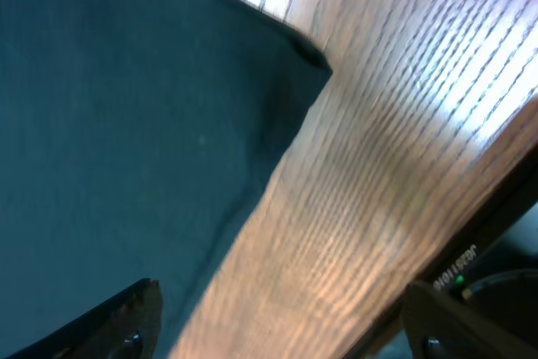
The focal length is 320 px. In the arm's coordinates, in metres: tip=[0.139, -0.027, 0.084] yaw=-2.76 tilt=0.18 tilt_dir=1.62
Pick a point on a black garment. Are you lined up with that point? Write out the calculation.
Black garment: at (139, 99)
Where the gripper would land: (293, 144)
Offset right in the image: about -0.079 m
Offset up in the image: about 0.023 m
Image right, in the arm's axes = (cos(yaw), sin(yaw)) = (cos(-2.76), sin(-2.76)) = (-0.928, -0.372)
Image up, in the arm's axes = (-sin(yaw), cos(yaw)) = (0.372, -0.928)
Move = offset right * image right + offset up * image up = -0.079 * (-0.928, -0.372) + 0.023 * (0.372, -0.928) = (0.082, 0.008) m
New position = tip + move = (0.139, -0.027) + (0.082, 0.008) = (0.221, -0.019) m
Distance to move = sqrt(0.082^2 + 0.008^2) = 0.082 m
Lined up (within 0.02 m)? 0.082 >= 0.02, so no
